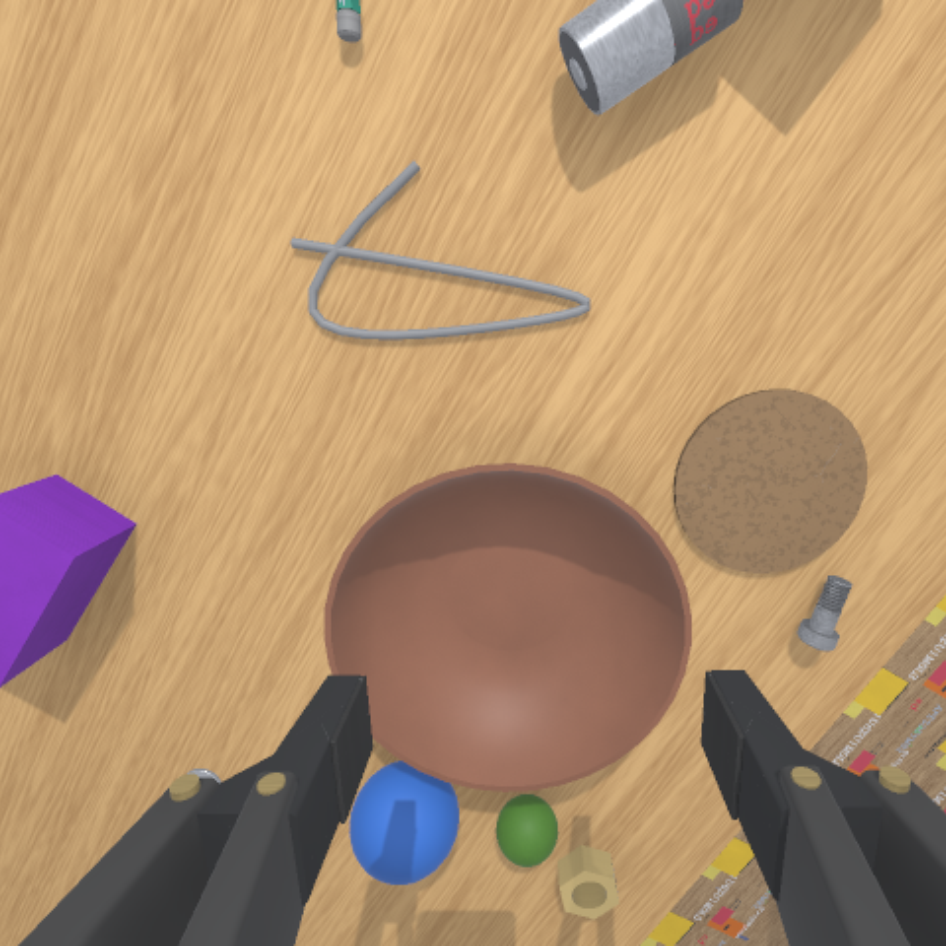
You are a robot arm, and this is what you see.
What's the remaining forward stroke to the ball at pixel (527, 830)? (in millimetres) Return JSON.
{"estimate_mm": 130}
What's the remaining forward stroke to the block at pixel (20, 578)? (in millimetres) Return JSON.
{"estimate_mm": 115}
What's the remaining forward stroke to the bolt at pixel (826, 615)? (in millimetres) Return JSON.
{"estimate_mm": 145}
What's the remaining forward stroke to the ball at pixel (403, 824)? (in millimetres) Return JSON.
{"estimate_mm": 110}
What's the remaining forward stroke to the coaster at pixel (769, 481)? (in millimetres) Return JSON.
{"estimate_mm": 155}
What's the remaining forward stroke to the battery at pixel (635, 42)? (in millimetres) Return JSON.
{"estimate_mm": 125}
